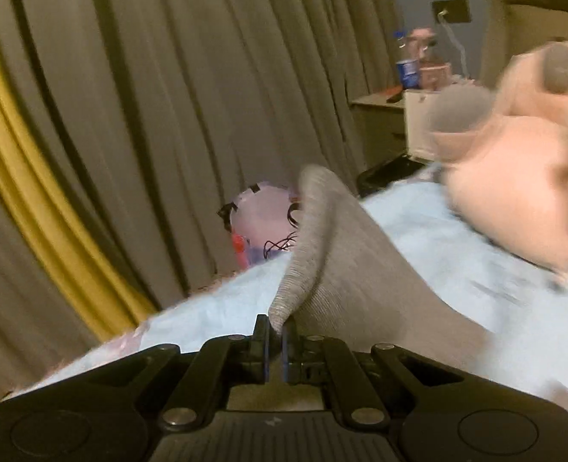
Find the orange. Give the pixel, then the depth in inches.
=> Orange not found
At which pixel can you see a pink plush toy, and how far away, in inches?
=> <527, 171>, 10.3 inches
At which pixel can you see the bed, and how far away, in inches?
=> <441, 248>, 12.7 inches
How far into the scene is the point at <325, 60>, counting from the camera?
=> 41.1 inches
